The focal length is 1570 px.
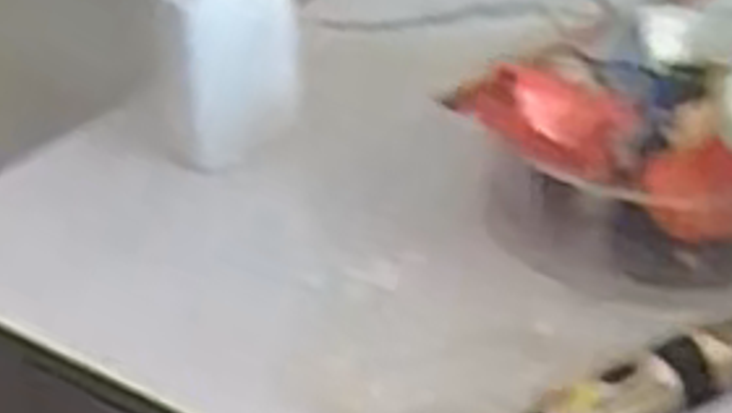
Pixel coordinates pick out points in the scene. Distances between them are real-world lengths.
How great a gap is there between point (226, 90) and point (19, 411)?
25.6cm

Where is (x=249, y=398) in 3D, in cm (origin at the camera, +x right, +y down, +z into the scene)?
(-6.2, 10.2, 84.3)

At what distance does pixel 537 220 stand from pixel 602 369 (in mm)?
148

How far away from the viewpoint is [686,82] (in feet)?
3.130

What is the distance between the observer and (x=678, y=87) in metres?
0.956

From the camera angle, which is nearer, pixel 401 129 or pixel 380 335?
pixel 380 335

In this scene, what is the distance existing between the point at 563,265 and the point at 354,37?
0.332 m

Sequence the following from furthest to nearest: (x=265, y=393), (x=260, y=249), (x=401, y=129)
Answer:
(x=401, y=129) → (x=260, y=249) → (x=265, y=393)

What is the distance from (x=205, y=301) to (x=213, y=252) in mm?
45

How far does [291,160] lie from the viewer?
3.426 feet

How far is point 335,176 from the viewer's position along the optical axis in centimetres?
103.0

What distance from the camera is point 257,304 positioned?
2.966ft

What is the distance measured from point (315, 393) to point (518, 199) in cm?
17.0

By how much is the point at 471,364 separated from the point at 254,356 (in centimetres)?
12.7

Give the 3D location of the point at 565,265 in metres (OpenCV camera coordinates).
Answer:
(0.118, 0.035, 0.924)

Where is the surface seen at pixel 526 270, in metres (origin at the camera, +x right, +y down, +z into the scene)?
(0.096, 0.038, 0.935)

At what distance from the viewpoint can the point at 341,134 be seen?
1.066 meters

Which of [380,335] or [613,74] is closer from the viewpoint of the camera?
[380,335]

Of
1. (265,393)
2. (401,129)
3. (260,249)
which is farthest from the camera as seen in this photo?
(401,129)

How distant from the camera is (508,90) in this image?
2.935 feet

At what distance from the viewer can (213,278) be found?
3.042ft

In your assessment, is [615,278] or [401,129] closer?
[615,278]

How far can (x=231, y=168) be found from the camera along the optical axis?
1053 millimetres
